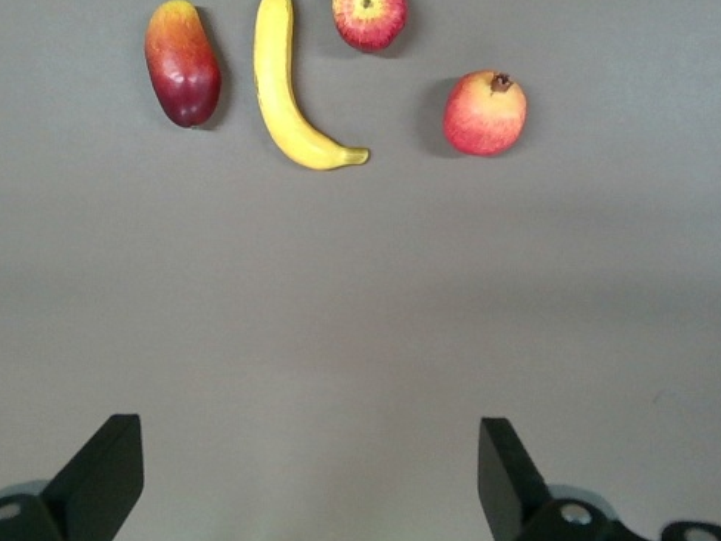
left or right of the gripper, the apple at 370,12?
Right, I think.

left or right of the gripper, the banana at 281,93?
Left, I think.

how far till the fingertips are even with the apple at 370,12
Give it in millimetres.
About 369 mm along the axis.

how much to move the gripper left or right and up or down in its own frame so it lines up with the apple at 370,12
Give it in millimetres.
It's 31 mm to the right and 226 mm up.

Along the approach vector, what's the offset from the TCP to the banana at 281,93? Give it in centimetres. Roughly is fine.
About 41 cm.

